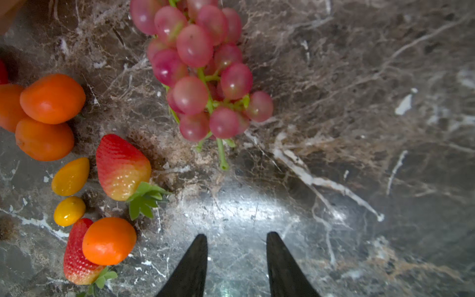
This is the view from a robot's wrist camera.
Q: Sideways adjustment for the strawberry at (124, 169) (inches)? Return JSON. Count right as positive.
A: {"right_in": -3.3}
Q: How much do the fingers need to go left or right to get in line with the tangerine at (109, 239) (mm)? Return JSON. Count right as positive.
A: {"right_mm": -110}
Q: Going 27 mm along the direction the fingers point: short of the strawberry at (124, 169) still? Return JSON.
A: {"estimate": true}
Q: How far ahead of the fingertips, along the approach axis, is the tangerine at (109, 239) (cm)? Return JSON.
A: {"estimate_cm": 3.5}
